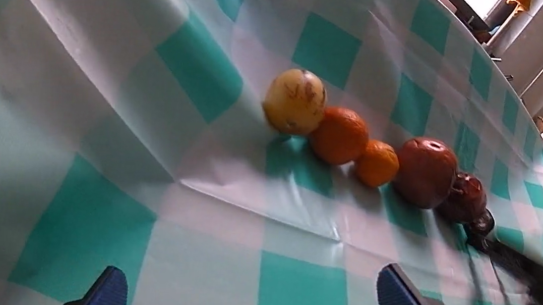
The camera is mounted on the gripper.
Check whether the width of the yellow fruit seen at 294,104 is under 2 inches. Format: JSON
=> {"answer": true}
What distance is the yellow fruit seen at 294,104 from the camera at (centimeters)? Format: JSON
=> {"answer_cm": 19.2}
